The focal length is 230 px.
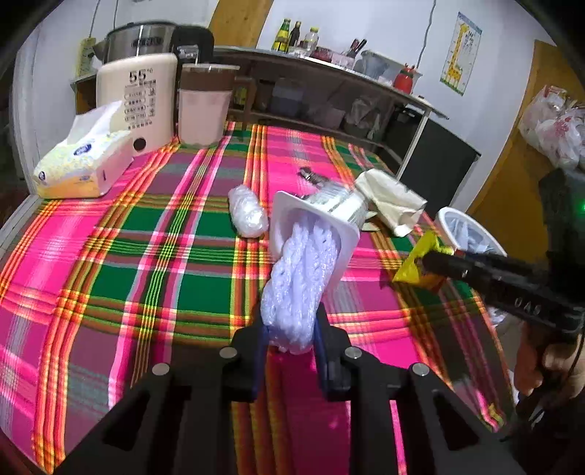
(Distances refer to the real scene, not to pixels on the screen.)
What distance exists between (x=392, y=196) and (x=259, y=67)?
110.0 cm

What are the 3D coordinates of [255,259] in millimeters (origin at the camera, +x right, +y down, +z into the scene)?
(-27, 6, 181)

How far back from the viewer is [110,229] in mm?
160

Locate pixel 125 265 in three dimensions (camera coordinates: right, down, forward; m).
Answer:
(-0.128, 0.011, 0.143)

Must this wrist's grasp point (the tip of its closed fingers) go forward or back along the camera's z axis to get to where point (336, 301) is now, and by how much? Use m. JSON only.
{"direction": "forward", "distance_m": 0.039}

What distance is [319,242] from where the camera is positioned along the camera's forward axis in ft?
0.435

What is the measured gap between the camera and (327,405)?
4.39 inches

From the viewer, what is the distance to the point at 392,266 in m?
0.214

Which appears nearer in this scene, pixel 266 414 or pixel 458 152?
pixel 266 414

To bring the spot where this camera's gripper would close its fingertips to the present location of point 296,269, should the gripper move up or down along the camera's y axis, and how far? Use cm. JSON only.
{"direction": "up", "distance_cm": 2.5}

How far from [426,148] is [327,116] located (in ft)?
2.155

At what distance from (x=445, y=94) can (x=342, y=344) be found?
1.709 m

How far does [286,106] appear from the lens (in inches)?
39.20

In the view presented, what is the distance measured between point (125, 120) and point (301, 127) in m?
1.046

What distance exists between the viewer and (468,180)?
1183mm

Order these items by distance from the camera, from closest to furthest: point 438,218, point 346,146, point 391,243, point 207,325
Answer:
1. point 207,325
2. point 391,243
3. point 438,218
4. point 346,146

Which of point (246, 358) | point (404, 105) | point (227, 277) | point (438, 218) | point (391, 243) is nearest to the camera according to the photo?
point (246, 358)

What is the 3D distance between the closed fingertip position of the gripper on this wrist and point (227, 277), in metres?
0.057

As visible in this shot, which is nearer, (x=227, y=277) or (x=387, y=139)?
(x=227, y=277)

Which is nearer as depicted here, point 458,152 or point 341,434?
point 341,434

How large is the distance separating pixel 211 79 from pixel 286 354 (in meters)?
0.339

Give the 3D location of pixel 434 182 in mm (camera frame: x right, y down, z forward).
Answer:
(979, -465, 1234)

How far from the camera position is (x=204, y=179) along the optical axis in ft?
0.810

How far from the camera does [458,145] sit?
40.49 inches

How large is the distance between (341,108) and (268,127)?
3.044 feet

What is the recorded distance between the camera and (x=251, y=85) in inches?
10.94

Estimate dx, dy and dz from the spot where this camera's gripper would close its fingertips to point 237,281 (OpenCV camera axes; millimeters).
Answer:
(-38, -12, 31)
